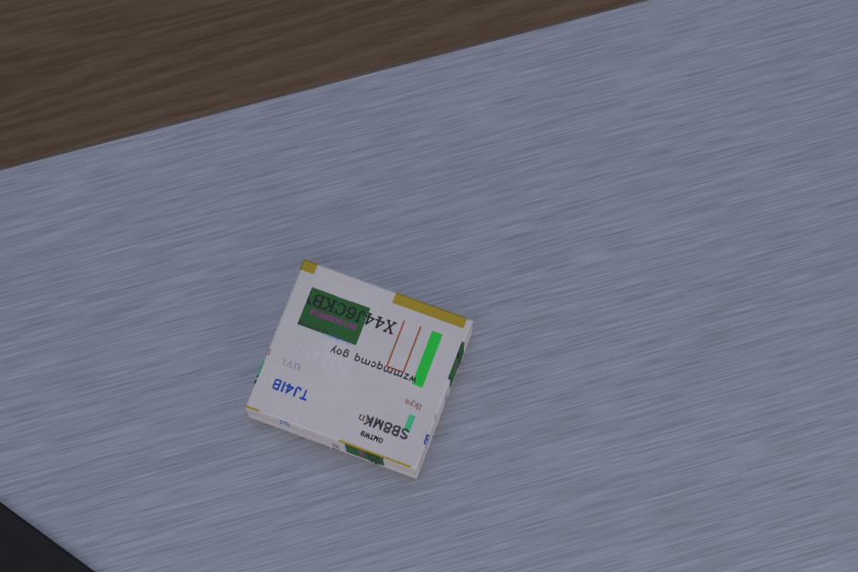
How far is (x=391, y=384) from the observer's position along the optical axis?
991mm

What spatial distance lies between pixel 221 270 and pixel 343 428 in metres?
0.107

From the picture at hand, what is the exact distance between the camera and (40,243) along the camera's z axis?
3.404 feet

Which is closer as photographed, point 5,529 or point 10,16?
point 5,529

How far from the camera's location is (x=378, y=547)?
100.0 centimetres

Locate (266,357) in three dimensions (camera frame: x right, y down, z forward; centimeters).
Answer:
(-7.5, 3.3, 99.4)

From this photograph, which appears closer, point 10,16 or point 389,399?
point 389,399

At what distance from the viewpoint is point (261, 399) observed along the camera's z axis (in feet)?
3.246

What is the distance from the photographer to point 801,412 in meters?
1.015

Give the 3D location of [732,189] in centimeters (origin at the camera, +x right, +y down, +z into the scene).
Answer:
(14.8, -4.7, 104.3)

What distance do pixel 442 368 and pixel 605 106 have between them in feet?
0.532

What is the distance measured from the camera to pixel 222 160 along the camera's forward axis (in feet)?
3.437

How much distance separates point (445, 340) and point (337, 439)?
6.8 cm

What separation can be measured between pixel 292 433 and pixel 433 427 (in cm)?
6.9

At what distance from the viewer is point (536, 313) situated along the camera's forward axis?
40.46 inches

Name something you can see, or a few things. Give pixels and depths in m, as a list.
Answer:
- box (359, 368): 0.993 m

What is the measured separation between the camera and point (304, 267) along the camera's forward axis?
3.297 ft
